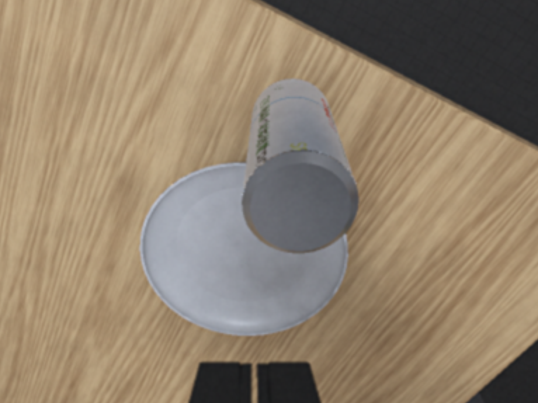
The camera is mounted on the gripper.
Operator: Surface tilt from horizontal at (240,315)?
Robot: Approximately 22°
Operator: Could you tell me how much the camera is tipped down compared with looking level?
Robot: Approximately 62°
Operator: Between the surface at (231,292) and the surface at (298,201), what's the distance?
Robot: Approximately 21.1 centimetres
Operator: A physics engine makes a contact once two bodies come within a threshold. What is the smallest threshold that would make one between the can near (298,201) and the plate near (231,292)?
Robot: Approximately 0.6 centimetres
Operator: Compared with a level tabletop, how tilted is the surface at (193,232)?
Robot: Approximately 0°
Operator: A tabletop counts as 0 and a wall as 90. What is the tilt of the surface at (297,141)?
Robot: Approximately 90°
